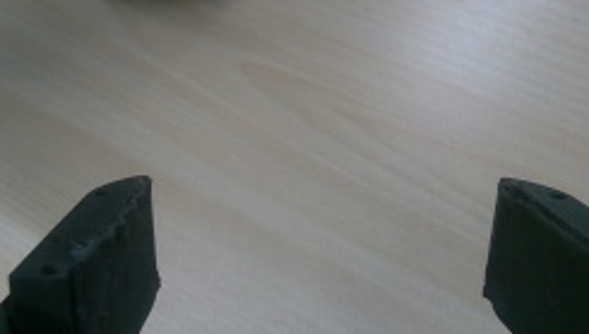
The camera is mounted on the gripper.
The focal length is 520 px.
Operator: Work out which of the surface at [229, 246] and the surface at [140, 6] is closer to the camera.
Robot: the surface at [229, 246]
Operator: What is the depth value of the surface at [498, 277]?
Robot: 9.3 cm
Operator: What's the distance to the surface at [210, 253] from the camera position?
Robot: 17.1 cm
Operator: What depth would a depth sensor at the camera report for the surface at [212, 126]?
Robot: 20.5 cm
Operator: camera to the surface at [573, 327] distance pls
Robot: 7.6 cm
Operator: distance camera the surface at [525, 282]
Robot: 8.6 cm
